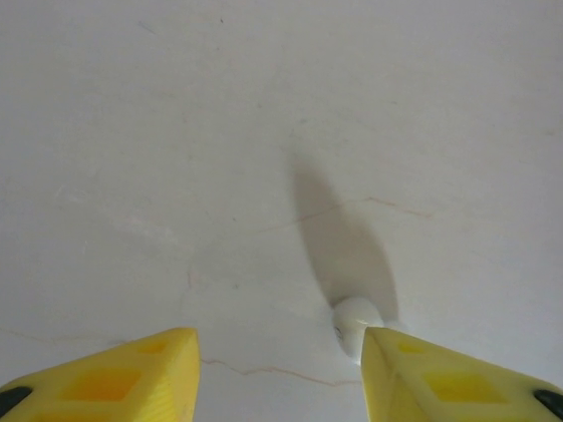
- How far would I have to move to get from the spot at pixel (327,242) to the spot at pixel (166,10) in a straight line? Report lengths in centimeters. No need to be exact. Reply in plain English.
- roughly 8 centimetres
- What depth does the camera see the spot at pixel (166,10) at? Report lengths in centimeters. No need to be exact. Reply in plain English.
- I'd say 11 centimetres.
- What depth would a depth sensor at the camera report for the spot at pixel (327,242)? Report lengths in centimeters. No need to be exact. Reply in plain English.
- About 12 centimetres from the camera.
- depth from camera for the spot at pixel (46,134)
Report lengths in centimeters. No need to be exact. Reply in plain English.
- Roughly 12 centimetres.
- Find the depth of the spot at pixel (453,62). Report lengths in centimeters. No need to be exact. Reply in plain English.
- Depth: 11 centimetres.
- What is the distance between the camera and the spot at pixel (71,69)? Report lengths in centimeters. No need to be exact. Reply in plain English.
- Somewhere near 11 centimetres.
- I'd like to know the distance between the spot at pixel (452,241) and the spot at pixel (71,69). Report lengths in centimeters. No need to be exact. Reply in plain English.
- Around 13 centimetres.
